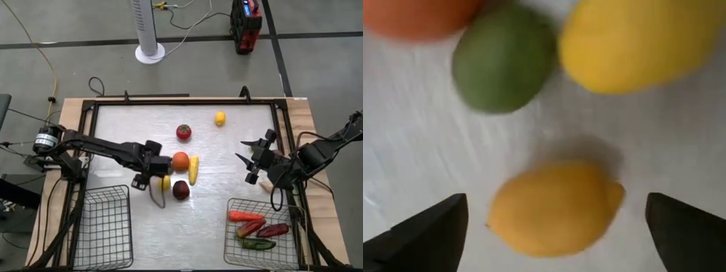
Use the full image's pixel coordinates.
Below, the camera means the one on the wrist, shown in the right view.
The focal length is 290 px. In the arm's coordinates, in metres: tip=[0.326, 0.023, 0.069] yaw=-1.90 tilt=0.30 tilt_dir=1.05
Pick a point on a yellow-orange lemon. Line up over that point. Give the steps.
Yellow-orange lemon: at (553, 208)
Spot straight below the gripper: (569, 181)
Offset right in the picture ≈ -0.006 m
Offset up in the picture ≈ -0.011 m
Picture right, in the arm's axes = (cos(yaw), sin(yaw)) = (cos(-1.90), sin(-1.90)) = (-0.323, -0.946)
Picture up, in the arm's axes = (-sin(yaw), cos(yaw)) = (0.946, -0.323)
Move = offset right * picture right + offset up * picture up = -0.006 * (-0.323, -0.946) + (-0.011) * (0.946, -0.323) = (-0.008, 0.009) m
Goal = tip + move = (0.326, 0.023) + (-0.008, 0.009) = (0.318, 0.032) m
Distance to move = sqrt((-0.008)^2 + 0.009^2) = 0.012 m
Lined up before the move (within 0.02 m)? 0.012 < 0.02, so yes
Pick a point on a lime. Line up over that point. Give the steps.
Lime: at (502, 58)
Spot straight below the gripper: (569, 181)
Offset right in the picture ≈ -0.028 m
Offset up in the picture ≈ 0.054 m
Picture right, in the arm's axes = (cos(yaw), sin(yaw)) = (cos(-1.90), sin(-1.90)) = (-0.323, -0.946)
Picture up, in the arm's axes = (-sin(yaw), cos(yaw)) = (0.946, -0.323)
Move = offset right * picture right + offset up * picture up = -0.028 * (-0.323, -0.946) + 0.054 * (0.946, -0.323) = (0.060, 0.009) m
Goal = tip + move = (0.326, 0.023) + (0.060, 0.009) = (0.386, 0.032) m
Distance to move = sqrt(0.060^2 + 0.009^2) = 0.061 m
Lined up before the move (within 0.02 m)? 0.061 >= 0.02, so no
